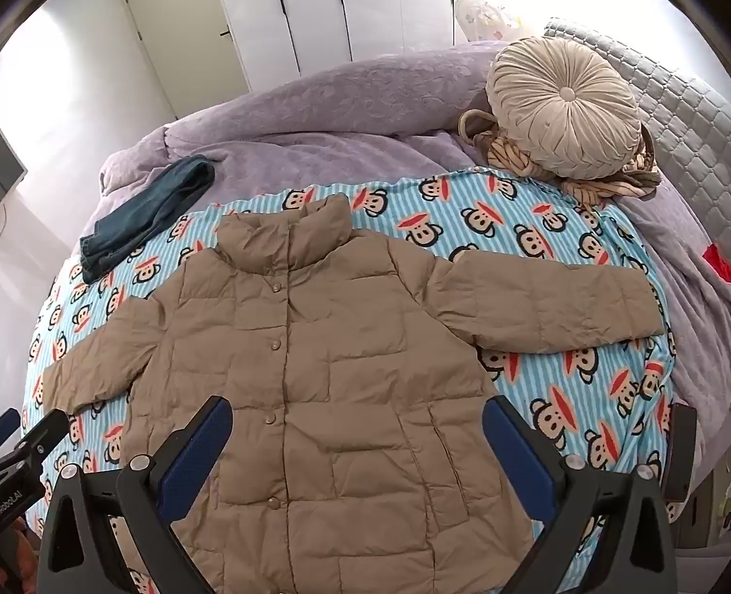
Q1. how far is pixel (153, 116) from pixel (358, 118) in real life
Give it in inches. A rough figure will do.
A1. 94

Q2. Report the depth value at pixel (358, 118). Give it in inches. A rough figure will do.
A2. 26

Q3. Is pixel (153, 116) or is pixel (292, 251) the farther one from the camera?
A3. pixel (153, 116)

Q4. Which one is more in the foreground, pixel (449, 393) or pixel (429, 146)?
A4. pixel (449, 393)

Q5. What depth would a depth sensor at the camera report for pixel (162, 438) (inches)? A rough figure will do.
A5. 12

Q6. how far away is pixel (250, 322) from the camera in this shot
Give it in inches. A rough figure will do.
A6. 16

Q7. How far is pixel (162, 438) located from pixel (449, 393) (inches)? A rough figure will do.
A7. 15

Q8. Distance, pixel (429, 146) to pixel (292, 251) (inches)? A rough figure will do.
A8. 17

